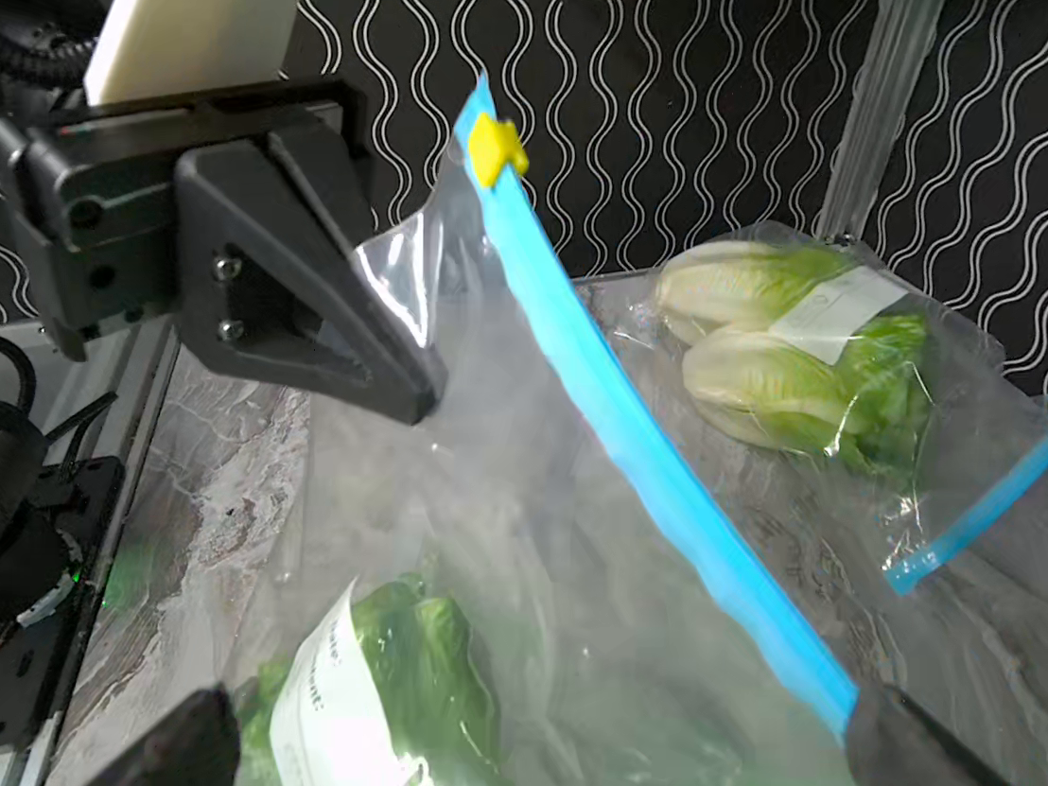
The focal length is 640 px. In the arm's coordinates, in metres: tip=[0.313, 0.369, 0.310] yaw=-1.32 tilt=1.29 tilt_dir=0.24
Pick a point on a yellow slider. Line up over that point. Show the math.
Yellow slider: pixel (493, 144)
Where the gripper would land: below the image
Offset right in the image: about -0.014 m
Offset up in the image: about 0.091 m
Image right, in the arm's axes = (cos(yaw), sin(yaw)) = (cos(-1.32), sin(-1.32)) = (0.248, -0.969)
Image up, in the arm's axes = (-sin(yaw), cos(yaw)) = (0.969, 0.248)
Move = offset right * image right + offset up * image up = -0.014 * (0.248, -0.969) + 0.091 * (0.969, 0.248) = (0.085, 0.036) m
Goal = tip + move = (0.313, 0.369) + (0.085, 0.036) = (0.398, 0.405) m
Distance to move = sqrt(0.085^2 + 0.036^2) = 0.092 m
Already lined up (within 0.02 m)? 0.092 >= 0.02, so no
